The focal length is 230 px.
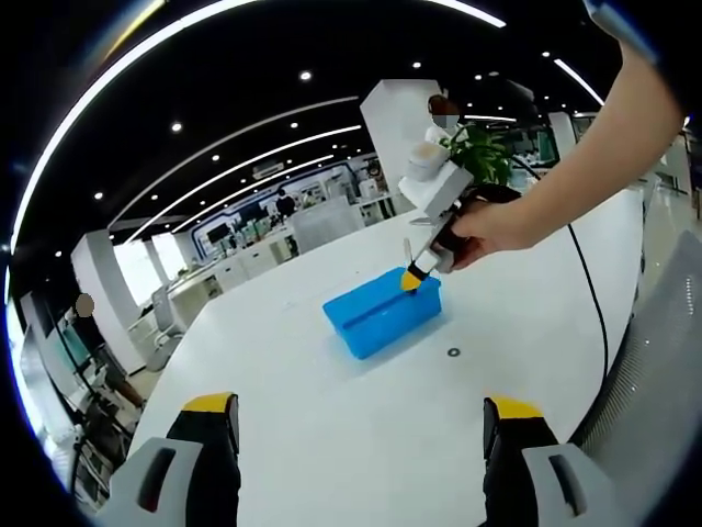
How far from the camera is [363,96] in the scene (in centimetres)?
297.5

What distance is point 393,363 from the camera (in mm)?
294

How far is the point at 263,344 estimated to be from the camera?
0.45m

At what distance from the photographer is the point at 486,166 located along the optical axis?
57.3 cm

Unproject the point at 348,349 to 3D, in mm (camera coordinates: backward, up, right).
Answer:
(-351, -99, -25)

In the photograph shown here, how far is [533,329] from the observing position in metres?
0.24

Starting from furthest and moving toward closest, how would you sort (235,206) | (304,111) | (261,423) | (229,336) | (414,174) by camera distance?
(235,206) → (304,111) → (229,336) → (261,423) → (414,174)

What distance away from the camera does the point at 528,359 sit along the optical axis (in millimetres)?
211

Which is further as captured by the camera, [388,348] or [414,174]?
[388,348]

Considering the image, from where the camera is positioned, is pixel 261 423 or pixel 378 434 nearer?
pixel 378 434

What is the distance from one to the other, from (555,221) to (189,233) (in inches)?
252.02

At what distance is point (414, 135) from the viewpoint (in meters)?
2.59

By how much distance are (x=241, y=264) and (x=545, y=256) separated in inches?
100.46

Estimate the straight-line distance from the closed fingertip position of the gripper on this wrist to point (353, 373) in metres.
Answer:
0.20

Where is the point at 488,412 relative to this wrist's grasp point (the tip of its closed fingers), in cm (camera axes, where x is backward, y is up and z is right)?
(3.4, 0.2, 5.2)

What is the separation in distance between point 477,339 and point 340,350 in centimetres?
20.6

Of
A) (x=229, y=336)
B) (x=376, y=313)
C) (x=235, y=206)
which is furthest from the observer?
(x=235, y=206)

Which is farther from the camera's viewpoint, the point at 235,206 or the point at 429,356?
the point at 235,206

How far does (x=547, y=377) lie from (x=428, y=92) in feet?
11.44

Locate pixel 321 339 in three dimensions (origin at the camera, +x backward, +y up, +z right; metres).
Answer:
(-0.400, -0.095, -0.075)

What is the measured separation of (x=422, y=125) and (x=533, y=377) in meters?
3.26

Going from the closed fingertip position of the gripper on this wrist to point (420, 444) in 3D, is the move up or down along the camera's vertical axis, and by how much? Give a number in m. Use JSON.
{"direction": "down", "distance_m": 0.092}

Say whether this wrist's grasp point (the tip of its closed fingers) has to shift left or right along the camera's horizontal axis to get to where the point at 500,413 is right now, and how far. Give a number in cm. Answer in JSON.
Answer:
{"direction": "right", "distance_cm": 5.3}

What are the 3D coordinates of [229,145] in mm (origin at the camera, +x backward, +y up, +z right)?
(-3097, 2546, -2430)

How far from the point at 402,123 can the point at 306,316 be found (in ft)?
10.28

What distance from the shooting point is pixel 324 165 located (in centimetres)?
481.6

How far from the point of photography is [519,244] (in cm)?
19.9
